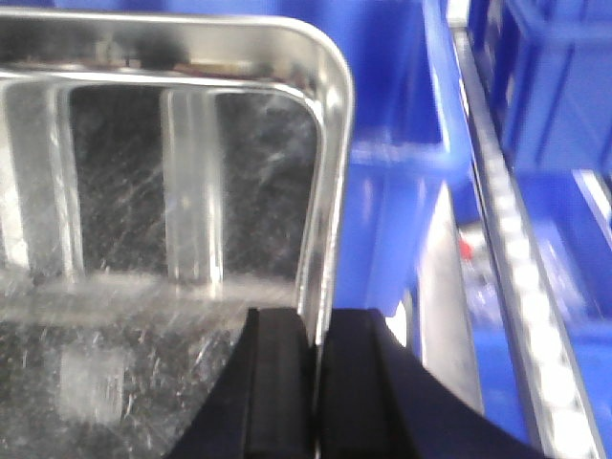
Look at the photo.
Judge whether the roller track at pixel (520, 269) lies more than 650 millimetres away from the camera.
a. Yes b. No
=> b
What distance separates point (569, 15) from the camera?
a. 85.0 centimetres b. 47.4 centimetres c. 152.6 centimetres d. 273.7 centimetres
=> b
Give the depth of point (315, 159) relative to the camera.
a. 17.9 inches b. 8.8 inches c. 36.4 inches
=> b
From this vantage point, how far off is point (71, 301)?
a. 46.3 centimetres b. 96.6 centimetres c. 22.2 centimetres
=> c
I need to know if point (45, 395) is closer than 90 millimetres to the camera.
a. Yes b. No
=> b
